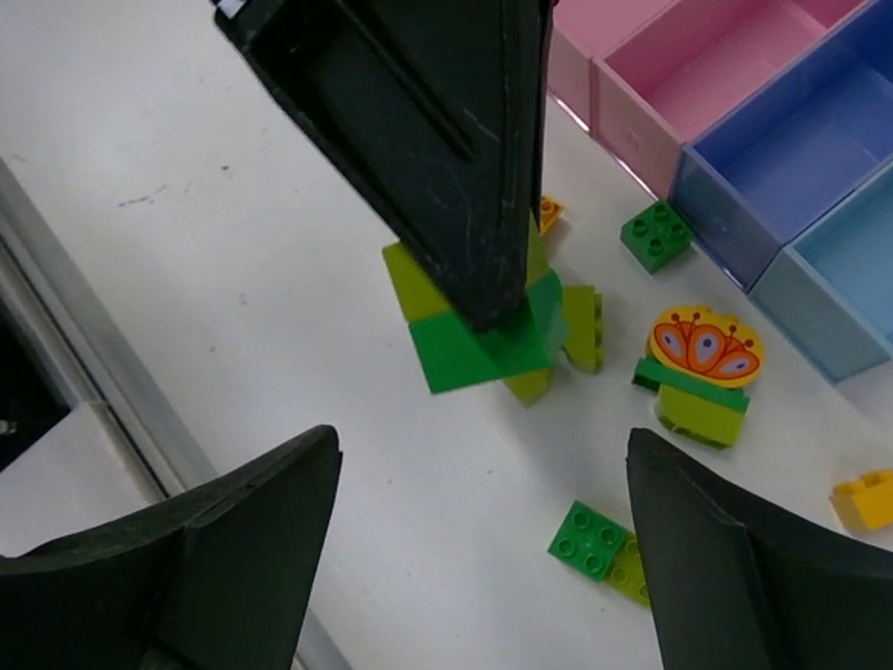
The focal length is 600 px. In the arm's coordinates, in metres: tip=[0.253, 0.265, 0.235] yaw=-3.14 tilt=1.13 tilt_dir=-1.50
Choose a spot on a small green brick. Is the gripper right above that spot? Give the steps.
Small green brick: at (587, 543)
Where the gripper would land: (549, 487)
Error right in the image ≈ 0.022 m
Error up in the image ≈ -0.031 m
Image right, in the arm's axes = (cos(yaw), sin(yaw)) = (cos(-3.14), sin(-3.14)) = (-1.000, -0.002)
Image up, in the arm's axes = (-sin(yaw), cos(yaw)) = (0.002, -1.000)
Move = error right * image right + error up * image up = 0.022 * (-1.000, -0.002) + (-0.031) * (0.002, -1.000) = (-0.022, 0.031) m
New position = tip + move = (0.253, 0.265) + (-0.022, 0.031) = (0.231, 0.296) m
Length of the move = sqrt((-0.022)^2 + 0.031^2) = 0.038 m
Lined up (within 0.02 m)? 0.038 >= 0.02, so no
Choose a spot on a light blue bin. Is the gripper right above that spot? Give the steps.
Light blue bin: at (863, 284)
Where the gripper would land: (549, 487)
Error right in the image ≈ 0.190 m
Error up in the image ≈ 0.119 m
Image right, in the arm's axes = (cos(yaw), sin(yaw)) = (cos(-3.14), sin(-3.14)) = (-1.000, -0.002)
Image up, in the arm's axes = (-sin(yaw), cos(yaw)) = (0.002, -1.000)
Move = error right * image right + error up * image up = 0.190 * (-1.000, -0.002) + 0.119 * (0.002, -1.000) = (-0.190, -0.119) m
New position = tip + move = (0.253, 0.265) + (-0.190, -0.119) = (0.063, 0.146) m
Length of the move = sqrt((-0.190)^2 + (-0.119)^2) = 0.224 m
Lined up (within 0.02 m)? 0.224 >= 0.02, so no
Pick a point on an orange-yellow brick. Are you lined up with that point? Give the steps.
Orange-yellow brick: at (879, 499)
Where the gripper would land: (549, 487)
Error right in the image ≈ 0.172 m
Error up in the image ≈ -0.008 m
Image right, in the arm's axes = (cos(yaw), sin(yaw)) = (cos(-3.14), sin(-3.14)) = (-1.000, -0.002)
Image up, in the arm's axes = (-sin(yaw), cos(yaw)) = (0.002, -1.000)
Move = error right * image right + error up * image up = 0.172 * (-1.000, -0.002) + (-0.008) * (0.002, -1.000) = (-0.172, 0.008) m
New position = tip + move = (0.253, 0.265) + (-0.172, 0.008) = (0.081, 0.273) m
Length of the move = sqrt((-0.172)^2 + 0.008^2) = 0.172 m
Lined up (within 0.02 m)? 0.172 >= 0.02, so no
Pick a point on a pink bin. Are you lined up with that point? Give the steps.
Pink bin: at (702, 54)
Where the gripper would land: (549, 487)
Error right in the image ≈ 0.108 m
Error up in the image ≈ 0.288 m
Image right, in the arm's axes = (cos(yaw), sin(yaw)) = (cos(-3.14), sin(-3.14)) = (-1.000, -0.002)
Image up, in the arm's axes = (-sin(yaw), cos(yaw)) = (0.002, -1.000)
Move = error right * image right + error up * image up = 0.108 * (-1.000, -0.002) + 0.288 * (0.002, -1.000) = (-0.107, -0.288) m
New position = tip + move = (0.253, 0.265) + (-0.107, -0.288) = (0.146, -0.023) m
Length of the move = sqrt((-0.107)^2 + (-0.288)^2) = 0.307 m
Lined up (within 0.02 m)? 0.307 >= 0.02, so no
